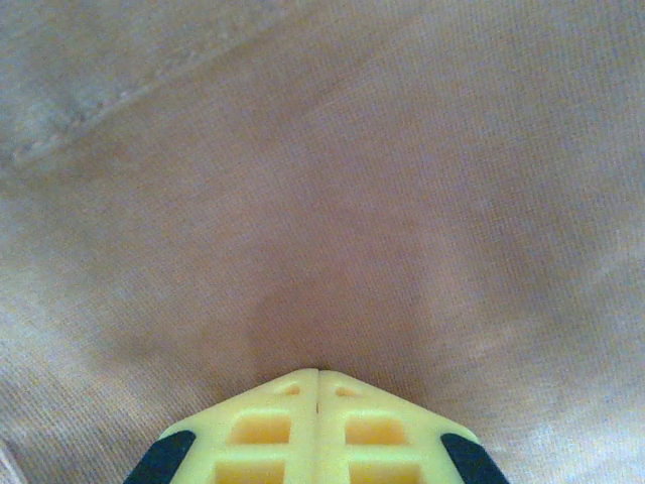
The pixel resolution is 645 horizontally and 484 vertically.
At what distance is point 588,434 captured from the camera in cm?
10.2

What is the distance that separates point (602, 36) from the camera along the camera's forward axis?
8.4 cm

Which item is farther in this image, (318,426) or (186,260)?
(186,260)

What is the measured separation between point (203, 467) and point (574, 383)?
93 mm

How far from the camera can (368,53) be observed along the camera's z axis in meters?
0.085

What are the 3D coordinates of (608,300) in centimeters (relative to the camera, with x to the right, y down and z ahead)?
(7.4, 1.4, 9.9)

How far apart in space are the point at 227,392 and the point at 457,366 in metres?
0.058

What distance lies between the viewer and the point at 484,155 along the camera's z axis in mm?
90

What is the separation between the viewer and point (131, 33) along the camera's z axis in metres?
0.081

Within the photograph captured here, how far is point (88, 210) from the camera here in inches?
3.54

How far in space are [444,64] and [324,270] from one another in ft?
0.173

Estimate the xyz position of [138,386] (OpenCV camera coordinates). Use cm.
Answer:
(-4.3, 3.4, 9.5)

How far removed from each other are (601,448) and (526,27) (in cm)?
10.5

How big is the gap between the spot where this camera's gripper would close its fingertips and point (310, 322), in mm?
16

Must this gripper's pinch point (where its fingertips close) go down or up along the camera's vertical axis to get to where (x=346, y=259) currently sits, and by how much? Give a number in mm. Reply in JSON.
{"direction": "up", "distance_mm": 31}

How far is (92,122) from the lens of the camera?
85mm

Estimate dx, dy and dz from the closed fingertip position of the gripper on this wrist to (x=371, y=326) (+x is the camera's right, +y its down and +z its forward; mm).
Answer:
(13, -15, 2)

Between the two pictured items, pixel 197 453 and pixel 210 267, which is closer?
pixel 197 453

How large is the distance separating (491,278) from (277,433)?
61 mm

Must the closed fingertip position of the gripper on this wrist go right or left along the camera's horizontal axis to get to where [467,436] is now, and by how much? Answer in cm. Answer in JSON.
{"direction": "right", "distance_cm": 2.4}

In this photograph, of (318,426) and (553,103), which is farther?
(553,103)

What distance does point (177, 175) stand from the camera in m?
0.088

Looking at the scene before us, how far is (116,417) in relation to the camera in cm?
9.3

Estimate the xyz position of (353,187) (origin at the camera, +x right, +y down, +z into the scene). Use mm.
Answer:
(8, -13, 89)

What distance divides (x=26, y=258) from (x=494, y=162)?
0.108 meters
